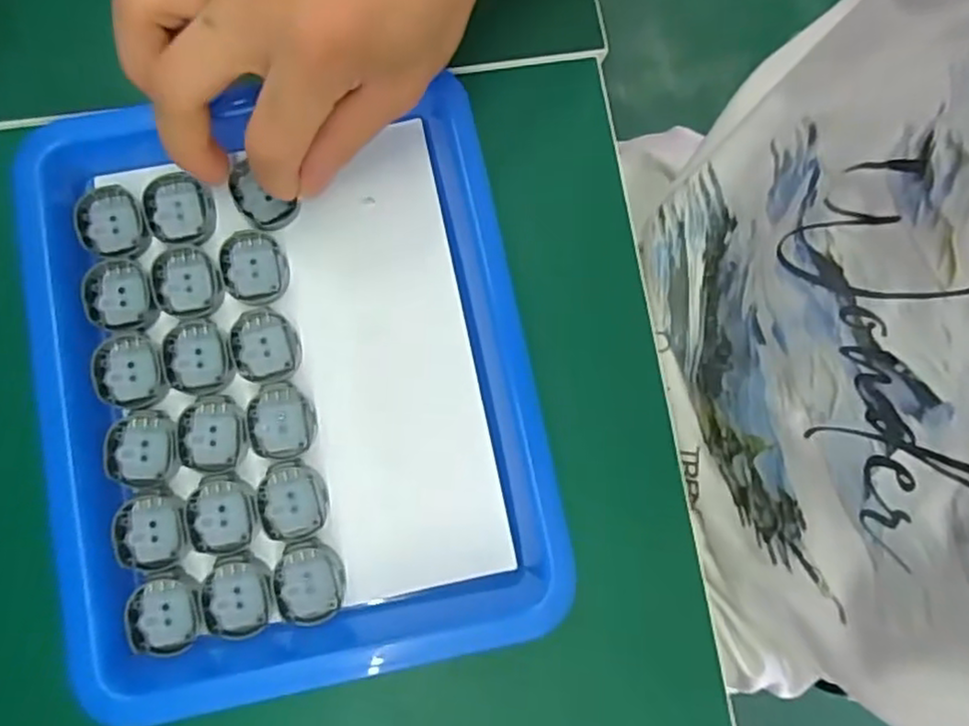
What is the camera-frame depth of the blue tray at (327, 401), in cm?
25.5
